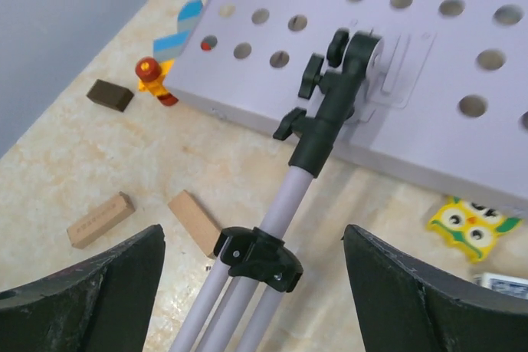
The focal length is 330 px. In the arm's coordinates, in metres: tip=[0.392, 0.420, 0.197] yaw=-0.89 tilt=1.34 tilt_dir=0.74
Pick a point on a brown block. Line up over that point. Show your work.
Brown block: pixel (103, 218)
Where the gripper would land: (283, 269)
Gap right in the picture ≈ -0.210 m
Gap up in the picture ≈ 0.081 m
Picture right, in the arm's axes = (cos(yaw), sin(yaw)) = (cos(-0.89), sin(-0.89)) = (0.629, -0.777)
Picture up, in the arm's axes = (-sin(yaw), cos(yaw)) = (0.777, 0.629)
Move = gap right × picture right + gap up × picture up = -0.210 × (0.629, -0.777) + 0.081 × (0.777, 0.629) = (-0.069, 0.214) m
New position = tip + move = (0.392, 0.420) + (-0.069, 0.214) = (0.323, 0.634) m
Length of the move = √((-0.069)² + 0.214²) = 0.225 m
Lined up to begin with (within 0.02 m)? 0.225 ≥ 0.02, so no
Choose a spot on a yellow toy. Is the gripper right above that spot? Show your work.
Yellow toy: pixel (469, 224)
Where the gripper would land: (283, 269)
Gap right in the picture ≈ 0.143 m
Gap up in the picture ≈ 0.043 m
Picture right, in the arm's axes = (cos(yaw), sin(yaw)) = (cos(-0.89), sin(-0.89)) = (0.629, -0.777)
Picture up, in the arm's axes = (-sin(yaw), cos(yaw)) = (0.777, 0.629)
Move = gap right × picture right + gap up × picture up = 0.143 × (0.629, -0.777) + 0.043 × (0.777, 0.629) = (0.123, -0.084) m
New position = tip + move = (0.392, 0.420) + (0.123, -0.084) = (0.515, 0.336) m
Length of the move = √(0.123² + (-0.084)²) = 0.149 m
Lined up (within 0.02 m)? 0.149 ≥ 0.02, so no
